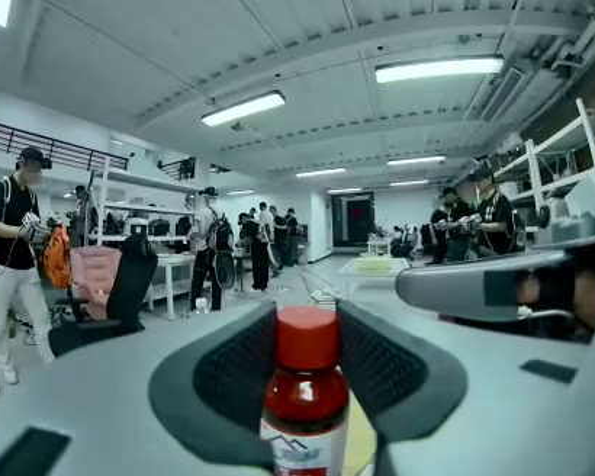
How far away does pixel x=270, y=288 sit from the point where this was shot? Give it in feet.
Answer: It's about 14.1 ft away.
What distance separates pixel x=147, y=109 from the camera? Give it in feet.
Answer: Around 8.5 ft.
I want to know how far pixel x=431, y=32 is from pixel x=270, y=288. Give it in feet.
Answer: Approximately 14.6 ft.
